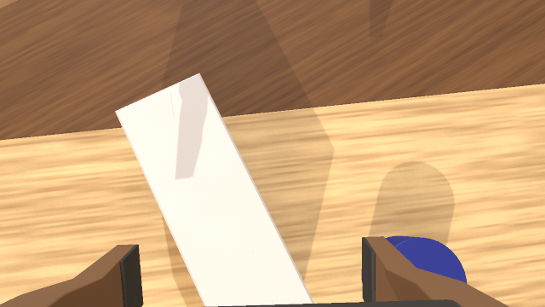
Q: how far away is point x=380, y=144 from the camera in this shot
1. 124 mm
2. 243 mm
A: 2. 243 mm
Q: Taking depth into account, what's the distance between the block at x=210, y=199 and point x=6, y=64?
1. 165 mm
2. 300 mm
A: 1. 165 mm
Q: Which of point x=403, y=251 and the block at x=210, y=199 is at the greater distance from the camera?
1. point x=403, y=251
2. the block at x=210, y=199
A: 1. point x=403, y=251
Q: How much distance separates the camera from point x=490, y=87?
1. 139 mm
2. 254 mm
A: 2. 254 mm
Q: depth from camera for point x=541, y=236
1. 239 mm
2. 63 mm
3. 123 mm
A: 1. 239 mm
Q: Work out how far point x=172, y=268 is from the camera's viewpoint.
1. 153 mm
2. 480 mm
3. 224 mm
4. 328 mm
A: 3. 224 mm
Q: How far off is point x=241, y=0 from whoever took this picture?
1. 165 mm
2. 255 mm
A: 2. 255 mm
Q: How much distance separates the camera from point x=6, y=64?
1. 240 mm
2. 132 mm
A: 1. 240 mm
